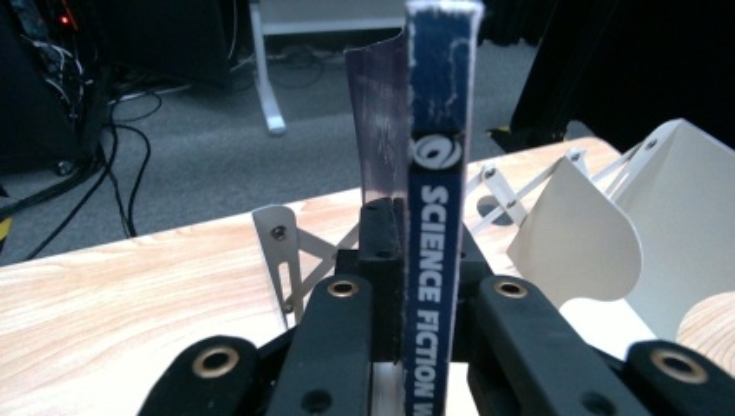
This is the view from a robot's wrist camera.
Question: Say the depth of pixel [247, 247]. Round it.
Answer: 39 cm.

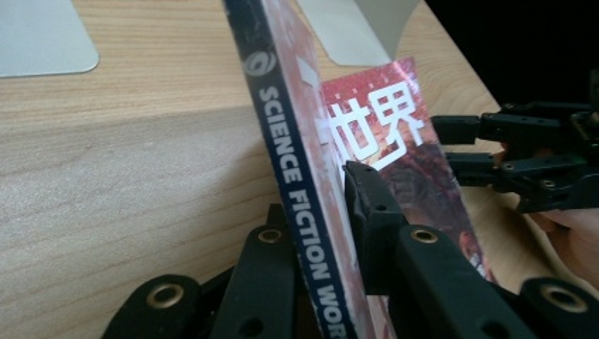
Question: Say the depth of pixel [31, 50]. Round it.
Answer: 12 cm.

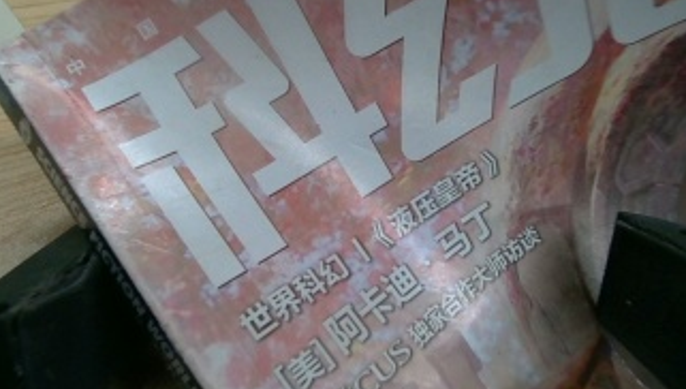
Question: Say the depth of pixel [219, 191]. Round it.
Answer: 7 cm.

